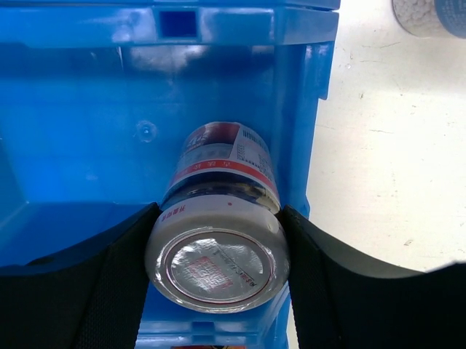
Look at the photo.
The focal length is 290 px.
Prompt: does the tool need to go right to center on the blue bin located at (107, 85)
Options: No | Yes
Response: No

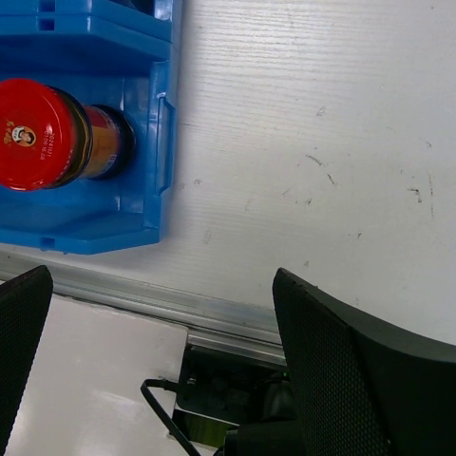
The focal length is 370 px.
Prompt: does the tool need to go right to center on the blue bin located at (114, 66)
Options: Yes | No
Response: No

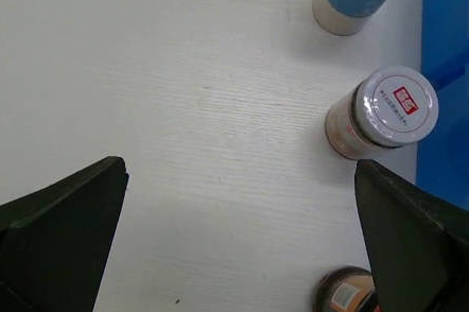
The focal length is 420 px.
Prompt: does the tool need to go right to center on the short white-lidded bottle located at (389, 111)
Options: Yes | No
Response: Yes

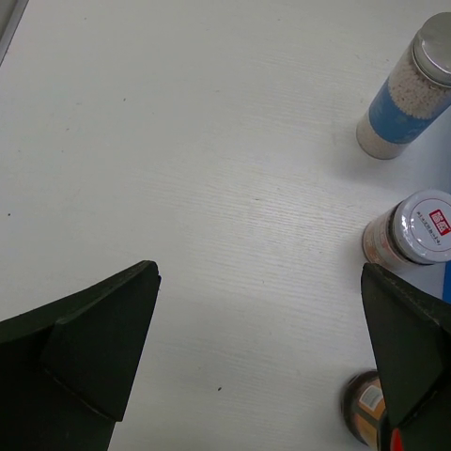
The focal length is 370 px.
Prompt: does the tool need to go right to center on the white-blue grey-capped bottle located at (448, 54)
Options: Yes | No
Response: Yes

